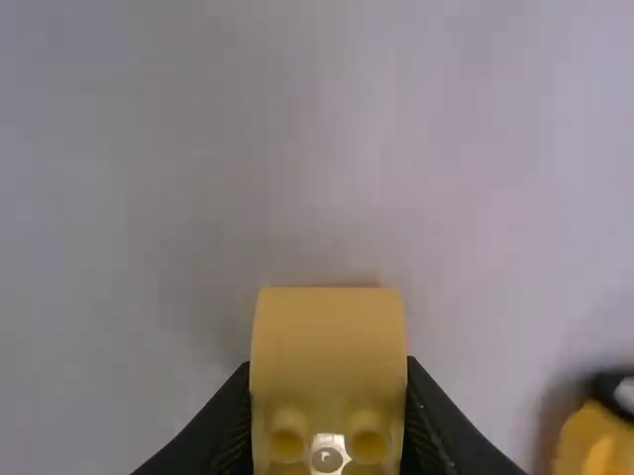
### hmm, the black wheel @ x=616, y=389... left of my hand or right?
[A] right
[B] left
[A]

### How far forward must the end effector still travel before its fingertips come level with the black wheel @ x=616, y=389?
16 mm

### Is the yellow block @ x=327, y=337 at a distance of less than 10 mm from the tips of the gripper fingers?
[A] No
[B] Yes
[A]

